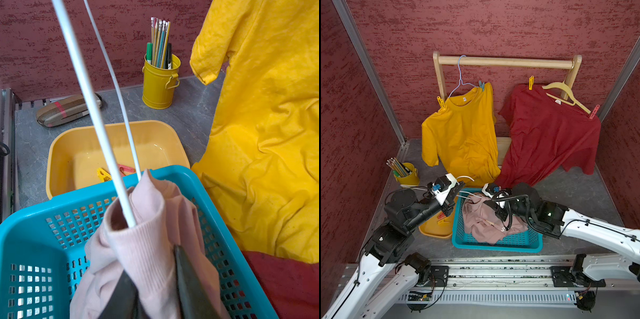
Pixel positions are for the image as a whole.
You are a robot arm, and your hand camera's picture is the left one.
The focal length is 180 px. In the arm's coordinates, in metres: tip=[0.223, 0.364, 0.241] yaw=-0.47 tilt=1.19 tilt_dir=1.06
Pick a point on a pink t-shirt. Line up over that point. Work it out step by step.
Pink t-shirt: pixel (141, 248)
Where the gripper would land: (157, 258)
Gap right in the image ≈ -0.009 m
Gap up in the image ≈ -0.005 m, after correcting for the viewing angle (in raw pixels, the point is above the landing spot)
Image right, in the arm's axes = (cos(yaw), sin(yaw)) = (cos(-0.47), sin(-0.47)) = (0.892, -0.453)
Image up, in the arm's axes = (-sin(yaw), cos(yaw)) = (0.453, 0.892)
Move = gap right × image right + gap up × image up = -0.009 × (0.892, -0.453) + (-0.005) × (0.453, 0.892) = (-0.010, 0.000) m
Target = tip + move = (0.223, 0.364) + (-0.010, 0.000) = (0.213, 0.364) m
Length of the move = √((-0.010)² + 0.000²) = 0.010 m
Lined up already (within 0.02 m)? 0.010 < 0.02, so yes
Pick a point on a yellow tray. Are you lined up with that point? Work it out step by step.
Yellow tray: pixel (81, 138)
Where the gripper would land: (157, 258)
Gap right in the image ≈ -0.142 m
Gap up in the image ≈ 0.245 m
Image right, in the arm's axes = (cos(yaw), sin(yaw)) = (cos(-0.47), sin(-0.47)) = (0.892, -0.453)
Image up, in the arm's axes = (-sin(yaw), cos(yaw)) = (0.453, 0.892)
Move = gap right × image right + gap up × image up = -0.142 × (0.892, -0.453) + 0.245 × (0.453, 0.892) = (-0.016, 0.283) m
Target = tip + move = (0.223, 0.364) + (-0.016, 0.283) = (0.207, 0.647) m
Length of the move = √((-0.016)² + 0.283²) = 0.283 m
Lined up (within 0.02 m)? 0.283 ≥ 0.02, so no
